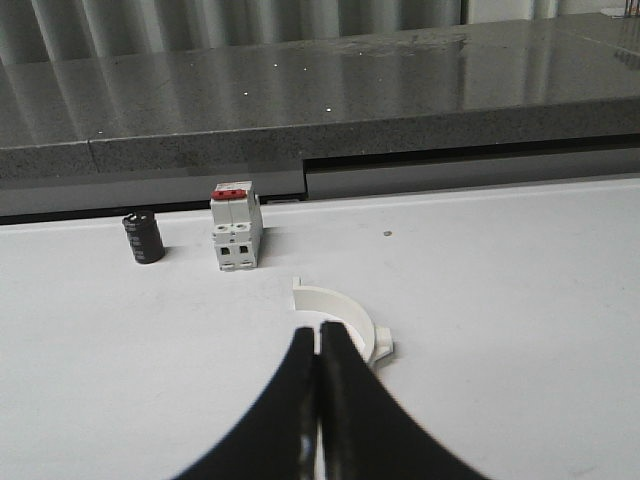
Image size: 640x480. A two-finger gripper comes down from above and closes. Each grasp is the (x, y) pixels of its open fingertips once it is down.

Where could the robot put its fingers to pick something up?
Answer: [[323, 330], [375, 304]]

